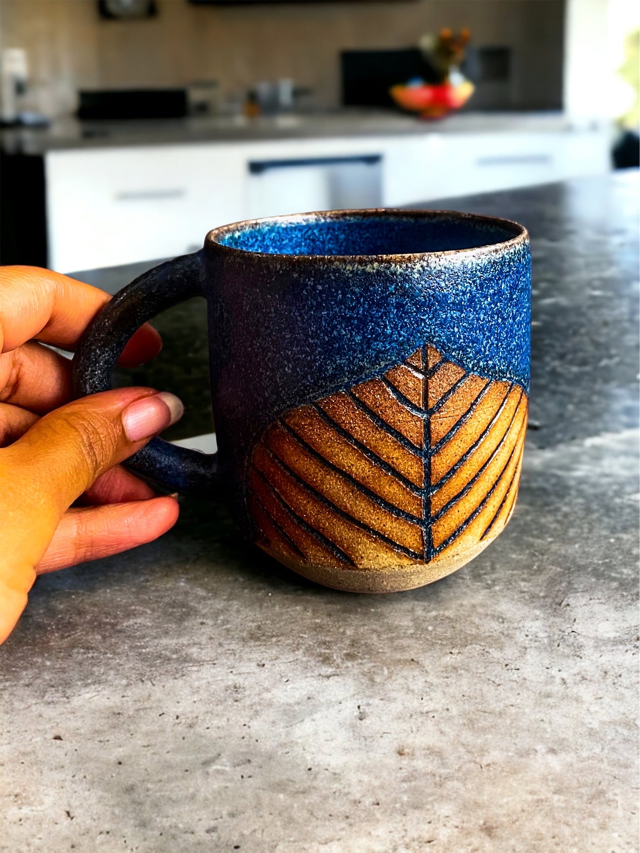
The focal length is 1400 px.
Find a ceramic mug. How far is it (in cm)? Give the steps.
Position in the image: (350, 387)
Edges: (135, 282), (517, 466)
Size in pixels = √((517 - 135)² + (466 - 282)²) = 424 px
Actual size ≈ 11.1 cm
Depth = focal length · actual size / size in pixels = 1400 · 11.1 / 424 = 36.7 cm
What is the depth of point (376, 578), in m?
0.376
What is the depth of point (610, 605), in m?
0.393
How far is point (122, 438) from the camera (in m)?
0.383
